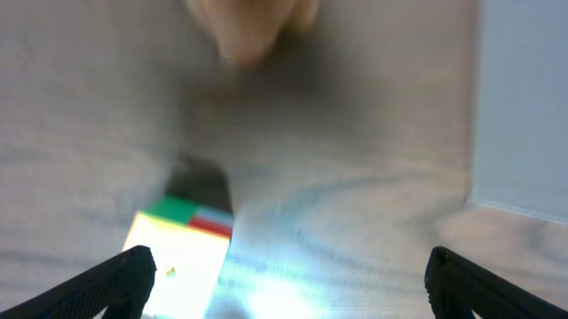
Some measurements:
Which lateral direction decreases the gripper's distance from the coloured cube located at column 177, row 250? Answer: Left
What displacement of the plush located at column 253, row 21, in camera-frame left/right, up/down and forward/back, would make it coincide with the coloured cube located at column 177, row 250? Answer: Left: 2 inches, down: 5 inches, back: 0 inches
